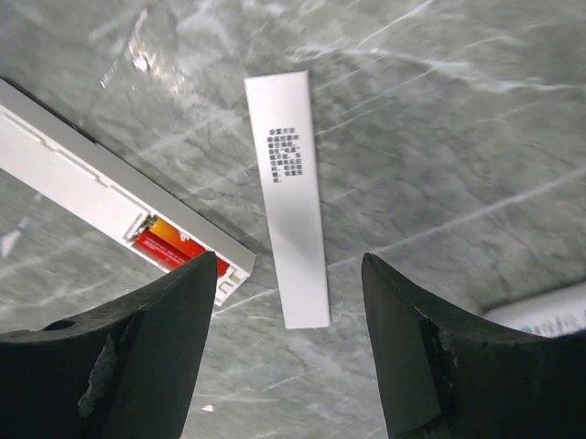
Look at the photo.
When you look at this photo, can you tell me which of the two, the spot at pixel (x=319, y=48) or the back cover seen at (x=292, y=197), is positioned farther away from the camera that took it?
the back cover seen at (x=292, y=197)
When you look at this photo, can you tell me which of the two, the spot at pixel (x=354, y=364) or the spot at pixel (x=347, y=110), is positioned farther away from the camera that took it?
the spot at pixel (x=354, y=364)
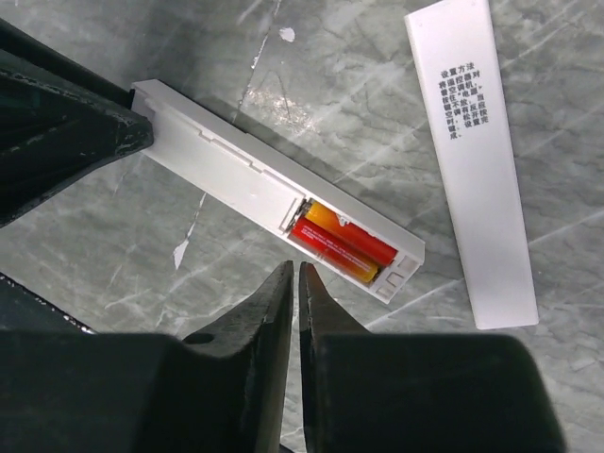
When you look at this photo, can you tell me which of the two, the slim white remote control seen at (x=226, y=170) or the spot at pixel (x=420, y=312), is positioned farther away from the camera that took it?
the spot at pixel (x=420, y=312)
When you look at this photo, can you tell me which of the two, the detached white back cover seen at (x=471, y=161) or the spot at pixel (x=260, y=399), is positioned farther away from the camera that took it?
the detached white back cover seen at (x=471, y=161)
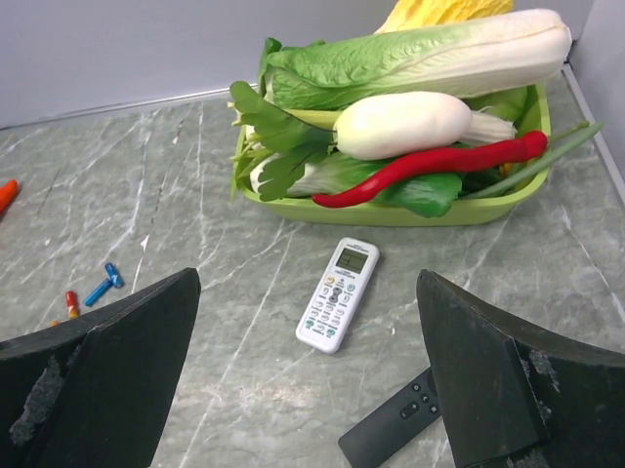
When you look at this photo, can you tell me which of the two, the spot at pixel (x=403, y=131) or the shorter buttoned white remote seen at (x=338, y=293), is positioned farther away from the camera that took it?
the shorter buttoned white remote seen at (x=338, y=293)
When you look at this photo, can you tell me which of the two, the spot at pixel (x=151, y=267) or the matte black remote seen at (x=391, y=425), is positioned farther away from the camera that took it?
the spot at pixel (x=151, y=267)
